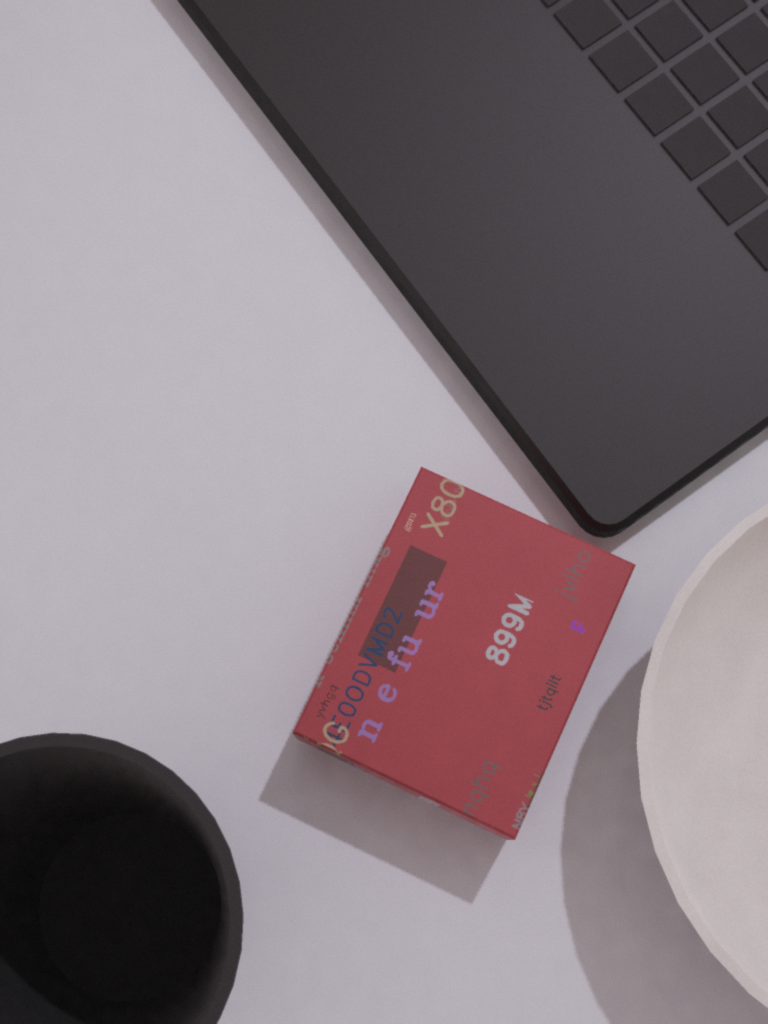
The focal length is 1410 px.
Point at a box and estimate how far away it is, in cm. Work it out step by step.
Position in the image: (465, 653)
Endpoints: (402, 789), (527, 515)
Apparent span = sqrt((527 - 402)**2 + (789 - 515)**2) = 301 px
Actual span ~ 8.6 cm
Distance = focal length * actual span / apparent span = 1410 * 8.6 / 301 = 40.3 cm
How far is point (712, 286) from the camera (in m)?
0.44
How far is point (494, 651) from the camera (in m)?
0.40
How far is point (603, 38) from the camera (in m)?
0.46
